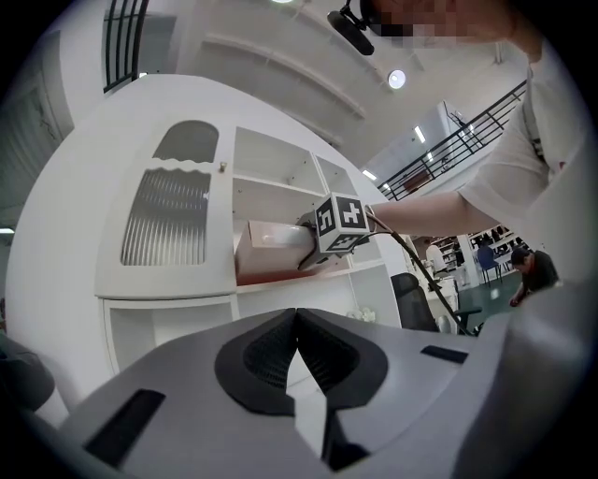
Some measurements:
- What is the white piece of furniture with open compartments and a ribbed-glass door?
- A cabinet
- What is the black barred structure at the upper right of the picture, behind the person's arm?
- A railing
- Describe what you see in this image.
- A person wearing a head-mounted device holds a marker-covered cube device at a box in a white cabinet, seen from behind a gripper's dark jaws in a large indoor room with railings overhead.
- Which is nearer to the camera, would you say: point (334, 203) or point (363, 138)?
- point (334, 203)
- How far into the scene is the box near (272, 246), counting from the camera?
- 0.241 metres
